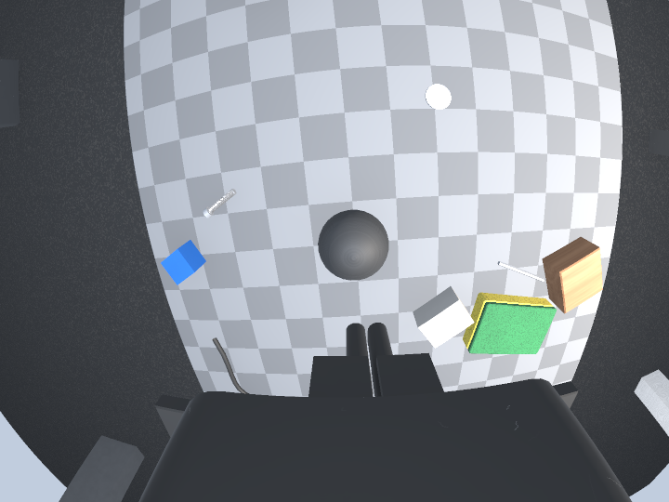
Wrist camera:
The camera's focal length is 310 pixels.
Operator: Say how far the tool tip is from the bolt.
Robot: 198 mm
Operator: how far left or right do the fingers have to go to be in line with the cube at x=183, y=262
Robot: 154 mm left
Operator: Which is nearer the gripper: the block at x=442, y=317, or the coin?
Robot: the block
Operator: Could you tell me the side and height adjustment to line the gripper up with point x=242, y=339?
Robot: 118 mm left, 122 mm down
